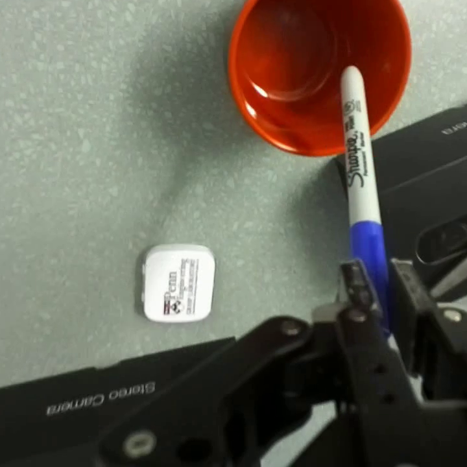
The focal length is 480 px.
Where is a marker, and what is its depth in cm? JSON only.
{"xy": [360, 156], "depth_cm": 19.7}
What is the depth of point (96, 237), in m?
0.325
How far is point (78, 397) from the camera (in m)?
0.341
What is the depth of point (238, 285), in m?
0.368
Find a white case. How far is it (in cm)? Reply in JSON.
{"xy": [178, 283], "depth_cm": 33.8}
